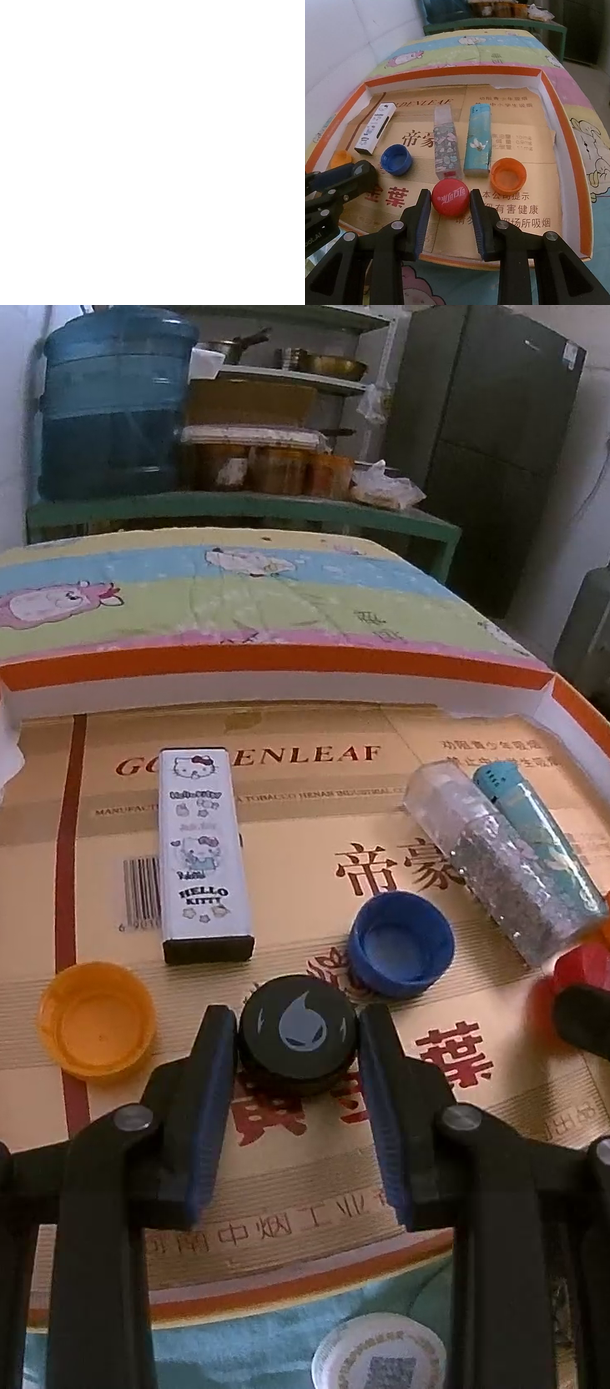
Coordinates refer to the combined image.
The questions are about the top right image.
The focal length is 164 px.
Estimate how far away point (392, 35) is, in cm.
47.5
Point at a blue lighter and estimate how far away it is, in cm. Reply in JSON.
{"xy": [478, 141], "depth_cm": 14.5}
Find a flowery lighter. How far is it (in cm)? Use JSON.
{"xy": [446, 145], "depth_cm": 14.1}
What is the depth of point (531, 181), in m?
0.13
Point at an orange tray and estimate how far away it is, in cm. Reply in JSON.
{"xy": [452, 72], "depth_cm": 21.8}
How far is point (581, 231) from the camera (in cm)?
7.7
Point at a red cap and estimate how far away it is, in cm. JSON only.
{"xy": [450, 200], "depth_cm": 11.4}
